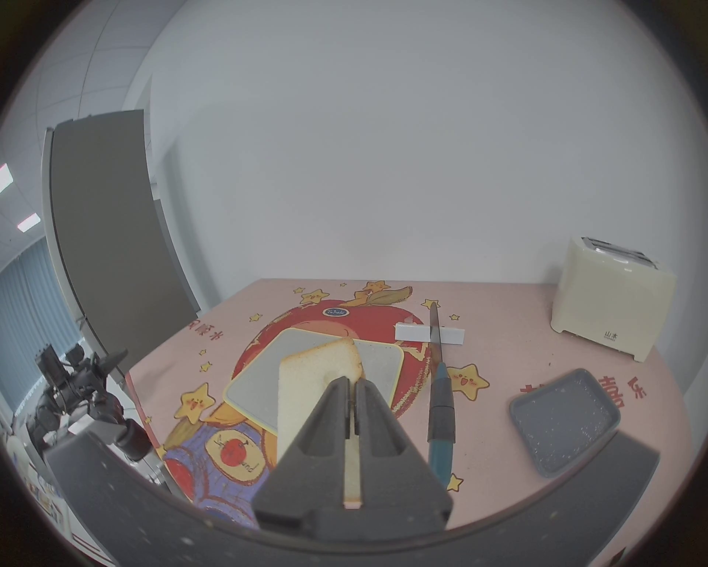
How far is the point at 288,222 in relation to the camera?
569 millimetres

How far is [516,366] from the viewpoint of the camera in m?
0.237

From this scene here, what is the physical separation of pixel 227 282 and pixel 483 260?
0.969 meters

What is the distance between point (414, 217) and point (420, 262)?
0.117 m

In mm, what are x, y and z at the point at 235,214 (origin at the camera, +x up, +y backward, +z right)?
(262, -626, -440)

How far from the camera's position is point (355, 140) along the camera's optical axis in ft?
1.389

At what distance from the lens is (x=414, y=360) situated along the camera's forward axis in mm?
307

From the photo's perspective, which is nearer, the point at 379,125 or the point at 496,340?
the point at 496,340

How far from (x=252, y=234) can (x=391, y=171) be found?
51.6cm

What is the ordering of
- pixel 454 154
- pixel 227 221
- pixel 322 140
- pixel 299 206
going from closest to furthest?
pixel 454 154 → pixel 322 140 → pixel 299 206 → pixel 227 221

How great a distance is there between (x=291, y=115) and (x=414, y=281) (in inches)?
23.90

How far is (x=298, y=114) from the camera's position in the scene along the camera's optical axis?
430mm

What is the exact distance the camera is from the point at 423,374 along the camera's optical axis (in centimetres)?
28.1

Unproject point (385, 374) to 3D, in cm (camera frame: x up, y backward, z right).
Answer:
(-14.9, -29.3, 5.4)

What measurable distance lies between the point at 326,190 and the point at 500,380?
57.1 centimetres

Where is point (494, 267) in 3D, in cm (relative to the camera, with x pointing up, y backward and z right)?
(4.2, -42.4, 36.5)

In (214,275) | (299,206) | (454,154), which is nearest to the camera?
(454,154)

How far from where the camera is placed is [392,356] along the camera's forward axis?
0.321 meters

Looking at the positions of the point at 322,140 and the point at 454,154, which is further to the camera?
the point at 322,140

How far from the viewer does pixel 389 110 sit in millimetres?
370

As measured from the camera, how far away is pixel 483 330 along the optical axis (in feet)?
1.098

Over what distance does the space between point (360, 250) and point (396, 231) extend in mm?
112

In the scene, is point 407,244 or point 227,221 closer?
point 407,244
